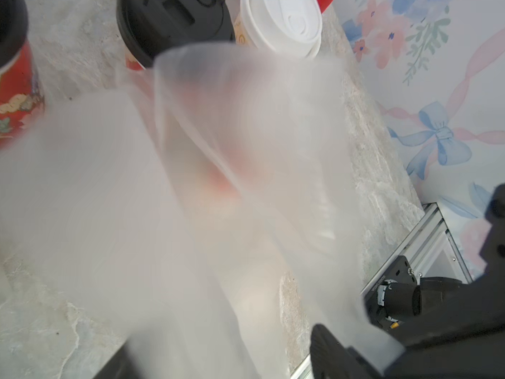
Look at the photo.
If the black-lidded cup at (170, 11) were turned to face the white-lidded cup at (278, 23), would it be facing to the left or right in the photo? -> Right
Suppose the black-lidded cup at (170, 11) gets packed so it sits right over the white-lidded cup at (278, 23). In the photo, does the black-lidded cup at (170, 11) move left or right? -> Right
